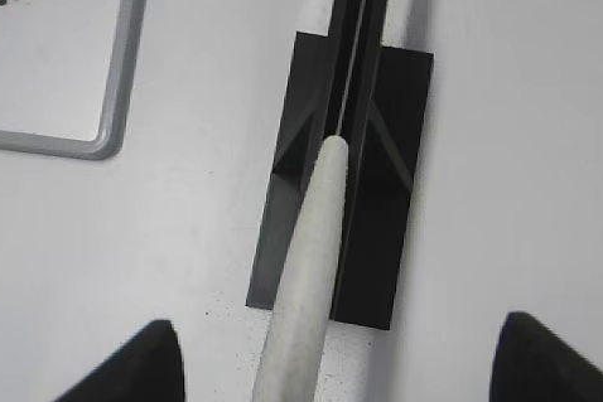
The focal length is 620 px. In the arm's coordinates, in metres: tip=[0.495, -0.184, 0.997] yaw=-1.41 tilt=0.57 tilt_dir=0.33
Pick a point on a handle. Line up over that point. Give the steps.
Handle: at (297, 337)
Where the gripper would land: (377, 336)
Offset right in the image ~ -0.020 m
Offset up in the image ~ 0.004 m
Image right, in the arm's axes = (cos(yaw), sin(yaw)) = (cos(-1.41), sin(-1.41)) = (0.160, -0.987)
Image up, in the arm's axes = (-sin(yaw), cos(yaw)) = (0.987, 0.160)
Move = offset right * image right + offset up * image up = -0.020 * (0.160, -0.987) + 0.004 * (0.987, 0.160) = (0.001, 0.020) m
New position = tip + move = (0.495, -0.184) + (0.001, 0.020) = (0.496, -0.164) m
Distance to move = sqrt(0.001**2 + 0.020**2) = 0.02002 m
Already lined up (within 0.02 m)? 0.02002 >= 0.02, so no
